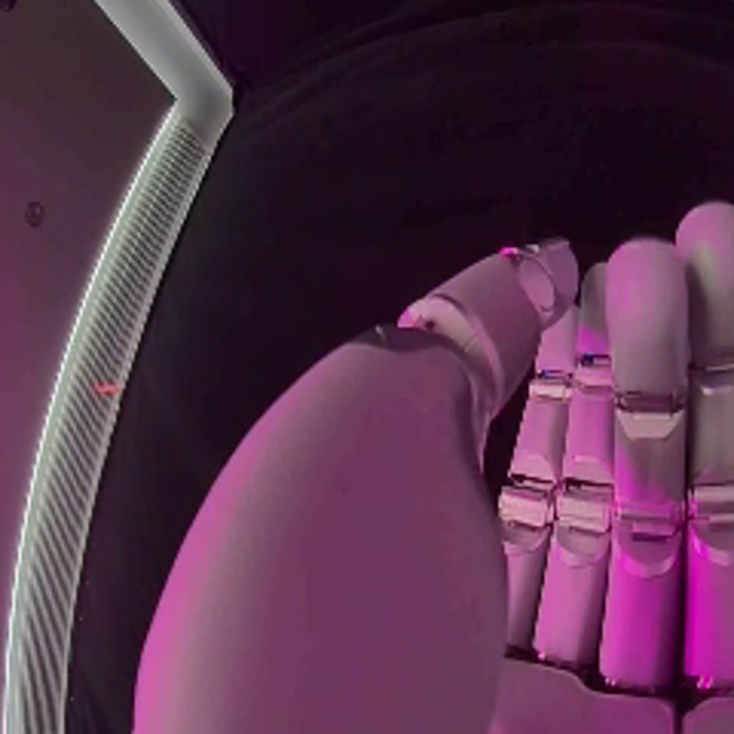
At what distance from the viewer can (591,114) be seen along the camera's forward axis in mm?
624

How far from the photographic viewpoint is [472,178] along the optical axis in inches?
28.56

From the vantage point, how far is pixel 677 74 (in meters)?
0.55

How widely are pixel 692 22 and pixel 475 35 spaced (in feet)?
1.71

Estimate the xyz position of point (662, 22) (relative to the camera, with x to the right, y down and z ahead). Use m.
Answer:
(0.572, -0.602, 0.612)

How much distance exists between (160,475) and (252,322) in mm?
404

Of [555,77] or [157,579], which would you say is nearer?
[555,77]

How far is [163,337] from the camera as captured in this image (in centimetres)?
127.4

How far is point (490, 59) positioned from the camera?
0.84m

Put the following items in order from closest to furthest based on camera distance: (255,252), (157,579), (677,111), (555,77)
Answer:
(677,111) → (555,77) → (157,579) → (255,252)

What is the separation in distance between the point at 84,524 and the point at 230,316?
0.76 m

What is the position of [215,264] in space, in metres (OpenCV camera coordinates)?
(-0.460, -0.248, 1.222)

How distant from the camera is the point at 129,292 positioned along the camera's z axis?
1416 mm

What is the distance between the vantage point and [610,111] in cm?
60.4

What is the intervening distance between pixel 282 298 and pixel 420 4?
0.90 m

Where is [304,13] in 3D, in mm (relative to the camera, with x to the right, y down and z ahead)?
(-288, -1103, 1439)

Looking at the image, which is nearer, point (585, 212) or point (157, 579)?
point (585, 212)

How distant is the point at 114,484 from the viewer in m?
1.16

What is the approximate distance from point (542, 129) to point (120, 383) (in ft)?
4.57

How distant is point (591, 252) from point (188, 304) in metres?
1.13

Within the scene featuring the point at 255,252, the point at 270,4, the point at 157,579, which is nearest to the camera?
the point at 157,579

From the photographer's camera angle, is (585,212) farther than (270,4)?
No

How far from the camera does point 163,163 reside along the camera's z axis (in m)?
1.58
